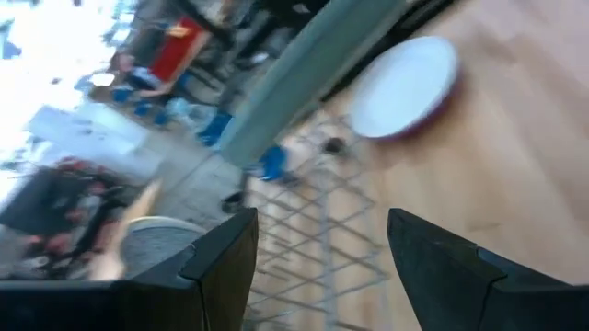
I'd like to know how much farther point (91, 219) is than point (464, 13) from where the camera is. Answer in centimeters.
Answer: 207cm
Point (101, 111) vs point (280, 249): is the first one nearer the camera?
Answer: No
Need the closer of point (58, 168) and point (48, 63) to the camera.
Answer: Point (58, 168)
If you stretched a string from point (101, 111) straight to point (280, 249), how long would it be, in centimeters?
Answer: 500cm
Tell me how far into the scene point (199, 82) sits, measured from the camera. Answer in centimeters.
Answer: 399cm
